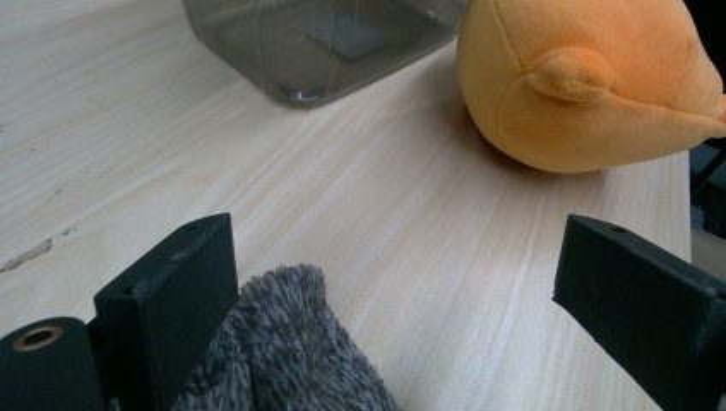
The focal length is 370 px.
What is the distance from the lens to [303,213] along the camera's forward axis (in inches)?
7.30

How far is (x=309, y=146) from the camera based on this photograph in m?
0.21

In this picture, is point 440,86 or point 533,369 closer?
point 533,369

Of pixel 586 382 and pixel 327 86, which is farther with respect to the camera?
pixel 327 86

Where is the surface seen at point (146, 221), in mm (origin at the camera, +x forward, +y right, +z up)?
(170, -100, -7)

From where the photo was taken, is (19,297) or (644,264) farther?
(19,297)

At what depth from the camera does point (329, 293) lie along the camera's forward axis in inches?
6.34

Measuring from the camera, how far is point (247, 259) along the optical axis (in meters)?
0.17

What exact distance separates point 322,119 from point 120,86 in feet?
0.41

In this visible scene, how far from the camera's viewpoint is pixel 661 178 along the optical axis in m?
0.24

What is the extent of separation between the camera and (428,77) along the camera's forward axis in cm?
27.7

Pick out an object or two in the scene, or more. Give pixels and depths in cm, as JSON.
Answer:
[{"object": "cloth", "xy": [283, 351], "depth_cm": 11.5}, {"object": "toy", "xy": [584, 88], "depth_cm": 15.1}]

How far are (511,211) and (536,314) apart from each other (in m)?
0.06

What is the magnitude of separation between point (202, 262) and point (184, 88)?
19.2 centimetres

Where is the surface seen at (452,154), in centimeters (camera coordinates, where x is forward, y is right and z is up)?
(22.7, 5.5, 3.1)

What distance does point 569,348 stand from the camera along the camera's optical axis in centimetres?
16.1

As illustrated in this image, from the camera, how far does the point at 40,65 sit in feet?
0.74
